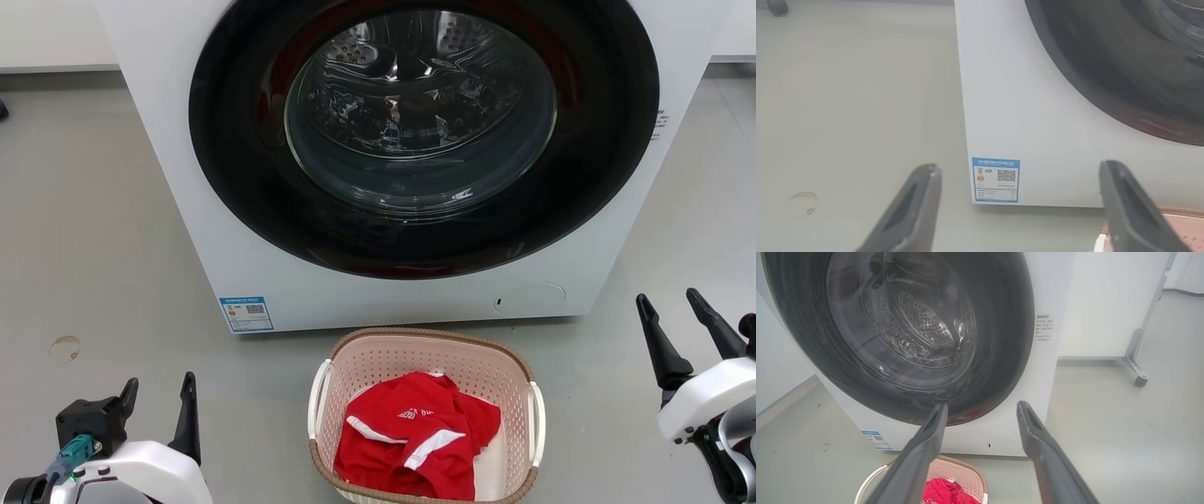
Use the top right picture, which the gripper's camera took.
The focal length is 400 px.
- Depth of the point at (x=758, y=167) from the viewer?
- Approximately 77.0 centimetres.
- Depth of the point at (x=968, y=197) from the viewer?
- Approximately 69.1 centimetres.
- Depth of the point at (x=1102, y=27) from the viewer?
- Approximately 36.3 centimetres.
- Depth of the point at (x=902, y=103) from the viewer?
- Approximately 87.9 centimetres.
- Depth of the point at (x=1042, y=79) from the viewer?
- Approximately 43.9 centimetres.
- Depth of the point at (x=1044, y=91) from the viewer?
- Approximately 45.2 centimetres.
